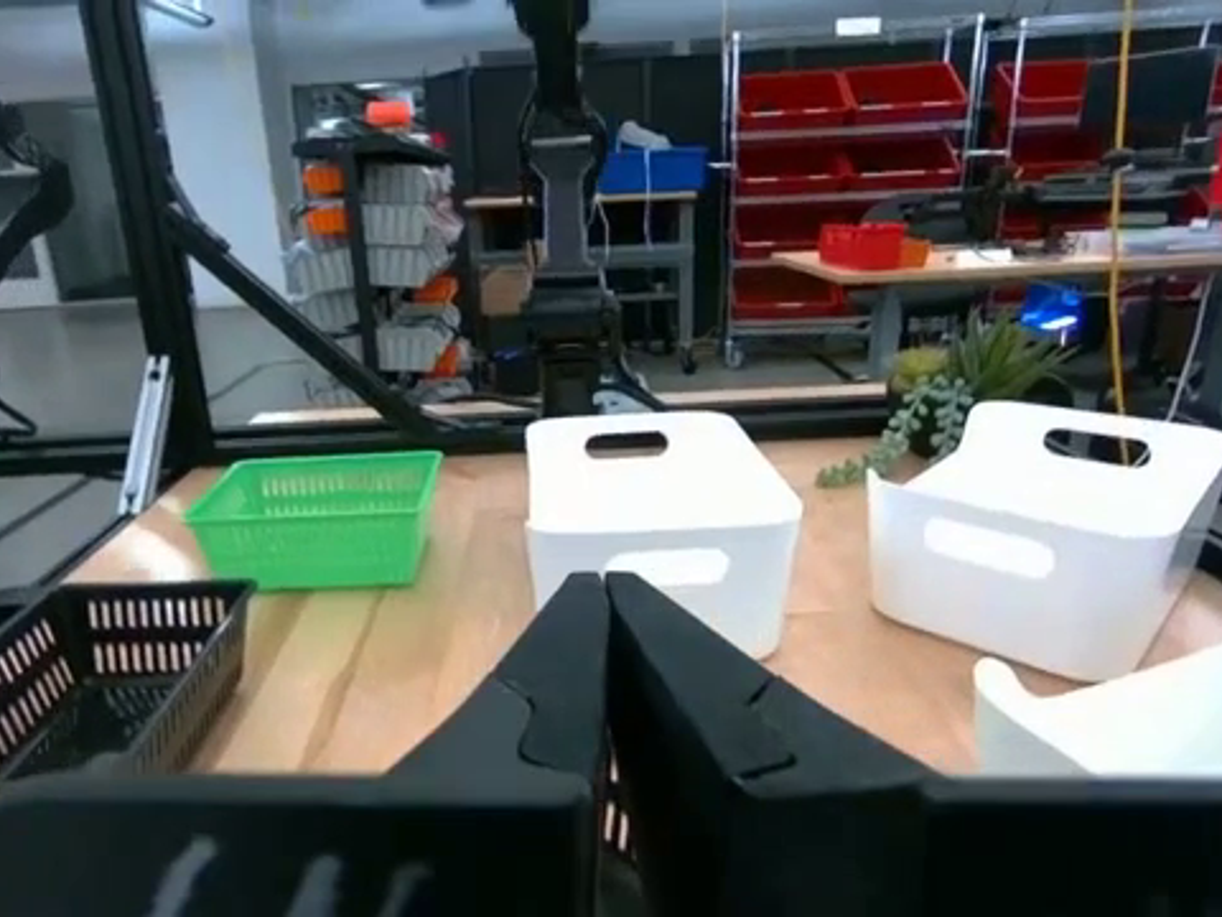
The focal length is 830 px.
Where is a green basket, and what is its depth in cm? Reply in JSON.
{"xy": [304, 523], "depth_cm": 48.9}
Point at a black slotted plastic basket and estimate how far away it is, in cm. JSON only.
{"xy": [95, 683], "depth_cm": 41.7}
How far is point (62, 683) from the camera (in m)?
0.41
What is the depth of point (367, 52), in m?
4.26
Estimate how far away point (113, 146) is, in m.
0.68
